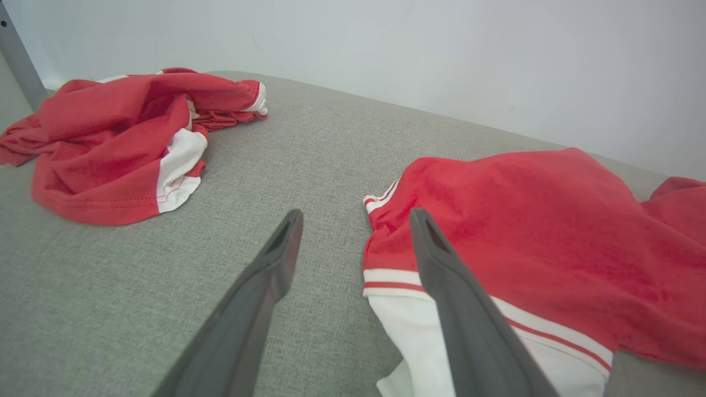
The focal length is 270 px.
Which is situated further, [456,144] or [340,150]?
[456,144]

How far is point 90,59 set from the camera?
633mm

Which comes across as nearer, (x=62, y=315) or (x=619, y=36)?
(x=62, y=315)

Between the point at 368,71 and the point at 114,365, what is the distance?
1.977 ft

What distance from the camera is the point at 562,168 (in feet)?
0.744

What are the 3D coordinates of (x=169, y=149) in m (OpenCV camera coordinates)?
(-0.150, -0.050, 0.211)

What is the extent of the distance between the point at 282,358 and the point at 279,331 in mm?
15

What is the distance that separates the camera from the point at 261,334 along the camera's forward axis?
71 millimetres

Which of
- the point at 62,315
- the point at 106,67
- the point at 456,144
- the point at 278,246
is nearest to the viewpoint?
the point at 278,246

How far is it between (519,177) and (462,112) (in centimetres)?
43.5

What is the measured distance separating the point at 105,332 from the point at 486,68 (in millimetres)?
676

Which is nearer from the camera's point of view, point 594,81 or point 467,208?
point 467,208

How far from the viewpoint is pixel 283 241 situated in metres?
0.090

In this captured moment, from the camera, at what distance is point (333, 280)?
178 mm

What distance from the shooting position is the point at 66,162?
0.588 ft

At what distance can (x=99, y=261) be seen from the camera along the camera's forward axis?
0.165 m

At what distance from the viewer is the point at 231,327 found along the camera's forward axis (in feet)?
0.207

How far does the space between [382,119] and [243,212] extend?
236mm

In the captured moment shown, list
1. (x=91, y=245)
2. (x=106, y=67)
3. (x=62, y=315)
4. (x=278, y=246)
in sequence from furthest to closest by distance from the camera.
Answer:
1. (x=106, y=67)
2. (x=91, y=245)
3. (x=62, y=315)
4. (x=278, y=246)

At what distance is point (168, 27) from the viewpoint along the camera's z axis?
56.9 cm

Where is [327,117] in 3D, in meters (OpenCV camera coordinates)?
(-0.033, -0.119, 0.337)

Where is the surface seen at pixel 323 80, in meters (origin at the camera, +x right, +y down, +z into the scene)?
(-0.069, -0.294, 0.592)

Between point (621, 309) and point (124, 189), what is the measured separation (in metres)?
0.352
